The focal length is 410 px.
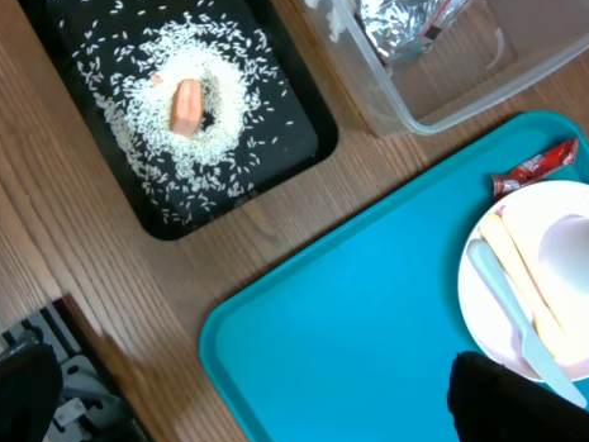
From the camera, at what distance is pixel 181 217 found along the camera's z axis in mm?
375

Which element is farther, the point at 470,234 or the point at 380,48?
the point at 470,234

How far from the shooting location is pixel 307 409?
15.50 inches

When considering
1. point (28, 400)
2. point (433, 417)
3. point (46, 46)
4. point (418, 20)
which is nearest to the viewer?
point (28, 400)

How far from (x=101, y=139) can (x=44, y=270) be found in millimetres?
133

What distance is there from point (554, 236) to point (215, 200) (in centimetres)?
31.4

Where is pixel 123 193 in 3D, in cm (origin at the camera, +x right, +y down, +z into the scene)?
(-15.5, -2.5, 36.1)

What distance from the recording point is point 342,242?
39.3 cm

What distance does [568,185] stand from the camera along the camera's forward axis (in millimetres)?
394

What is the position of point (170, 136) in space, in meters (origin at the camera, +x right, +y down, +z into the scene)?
(-0.114, -0.078, 0.369)

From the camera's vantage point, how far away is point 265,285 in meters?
0.381

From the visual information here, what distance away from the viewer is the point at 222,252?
1.257ft

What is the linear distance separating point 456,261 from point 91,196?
1.144 ft

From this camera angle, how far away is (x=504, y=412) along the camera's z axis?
0.080 metres

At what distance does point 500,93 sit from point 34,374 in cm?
32.7

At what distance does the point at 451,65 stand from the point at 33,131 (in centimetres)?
39.5

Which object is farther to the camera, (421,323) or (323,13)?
(421,323)

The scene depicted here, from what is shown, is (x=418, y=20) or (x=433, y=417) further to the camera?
(x=433, y=417)

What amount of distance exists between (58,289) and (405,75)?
0.383 meters

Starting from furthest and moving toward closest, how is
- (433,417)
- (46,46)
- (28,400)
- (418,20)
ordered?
(433,417), (46,46), (418,20), (28,400)

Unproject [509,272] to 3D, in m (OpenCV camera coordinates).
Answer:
(0.200, 0.049, 0.403)

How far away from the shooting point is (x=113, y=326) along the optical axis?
373 millimetres

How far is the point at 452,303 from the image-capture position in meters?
0.407
